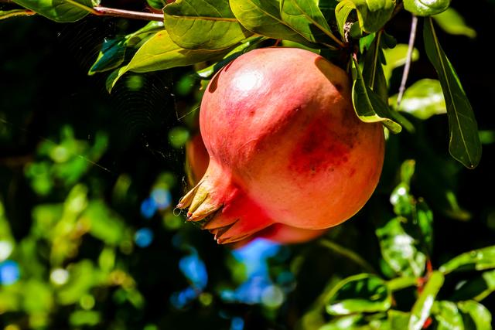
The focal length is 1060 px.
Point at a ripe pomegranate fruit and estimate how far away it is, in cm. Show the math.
Pixel: (282, 147)
Edges: (217, 241), (338, 68)
Size in the image = √((338 − 217)² + (241 − 68)²) = 211 px
Physical size ≈ 9.3 cm
Distance from the camera = focal length × physical size ÷ size in the image = 1060 × 9.3 ÷ 211 = 46.7 cm
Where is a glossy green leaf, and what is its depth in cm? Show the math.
Pixel: (454, 103)
Edges: (428, 18), (474, 166)
Size in the image = √((474 − 428)² + (166 − 18)²) = 155 px
Physical size ≈ 7.3 cm
Distance from the camera = focal length × physical size ÷ size in the image = 1060 × 7.3 ÷ 155 = 49.9 cm
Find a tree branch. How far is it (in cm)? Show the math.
Pixel: (127, 14)
Edges: (91, 11), (162, 18)
Size in the image = √((162 − 91)² + (18 − 11)²) = 71 px
Physical size ≈ 3.6 cm
Distance from the camera = focal length × physical size ÷ size in the image = 1060 × 3.6 ÷ 71 = 53.7 cm
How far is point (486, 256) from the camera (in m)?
0.629
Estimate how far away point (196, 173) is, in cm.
55.5
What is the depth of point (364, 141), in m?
0.469
